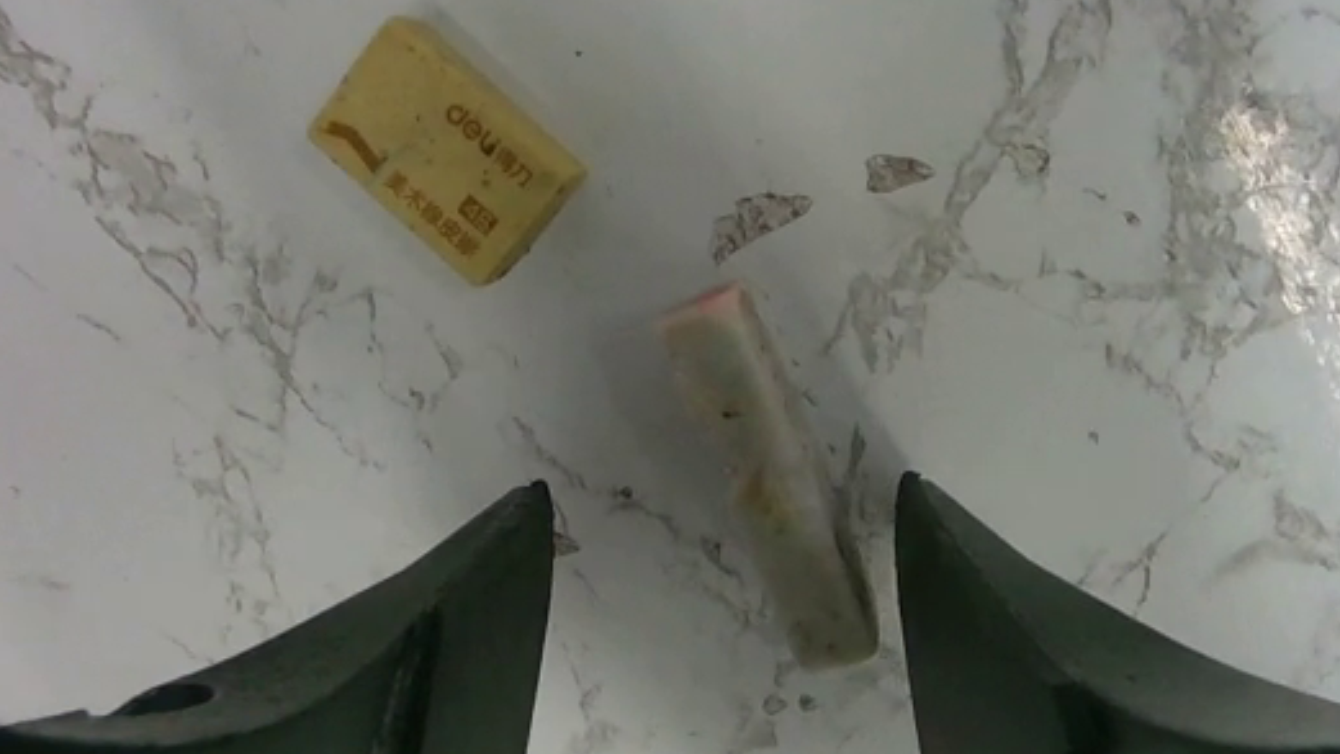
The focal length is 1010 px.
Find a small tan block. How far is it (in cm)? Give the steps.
Position in the image: (435, 142)
Opposite edges: (352, 68), (539, 233)
Apparent size = sqrt((539 - 352)**2 + (233 - 68)**2) = 249 px
Physical size ~ 3.3 cm
Depth = focal length * physical size / apparent size = 1010 * 3.3 / 249 = 13.4 cm
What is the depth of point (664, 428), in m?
0.155
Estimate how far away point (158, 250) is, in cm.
16.0
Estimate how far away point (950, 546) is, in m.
0.114
